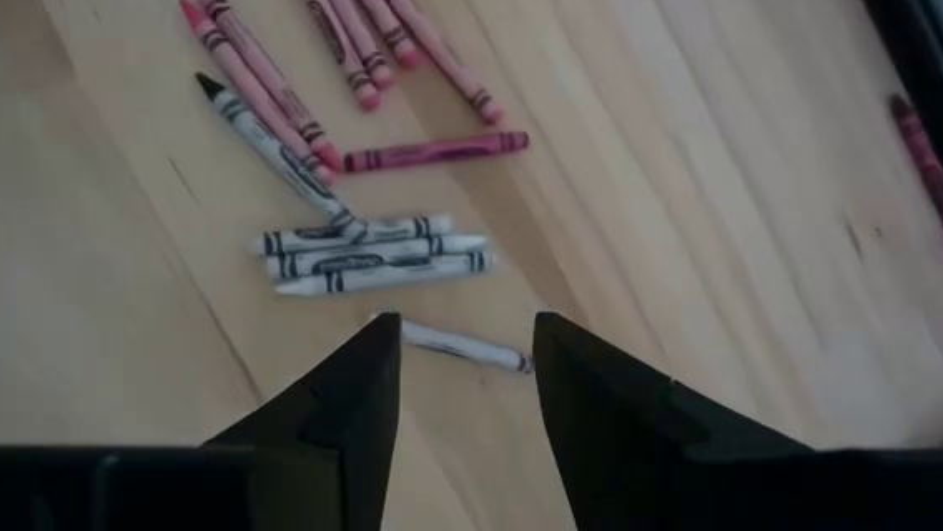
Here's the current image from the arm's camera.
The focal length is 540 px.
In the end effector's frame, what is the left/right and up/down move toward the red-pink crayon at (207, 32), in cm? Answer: left by 9cm, up by 6cm
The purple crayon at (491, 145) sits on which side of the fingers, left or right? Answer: right
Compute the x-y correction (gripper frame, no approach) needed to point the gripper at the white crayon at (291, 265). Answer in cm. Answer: left by 6cm, down by 3cm
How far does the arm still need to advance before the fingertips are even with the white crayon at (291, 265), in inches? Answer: approximately 4in
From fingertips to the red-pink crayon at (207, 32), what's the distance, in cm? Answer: approximately 17cm
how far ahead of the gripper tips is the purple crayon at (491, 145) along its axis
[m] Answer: approximately 0.14m
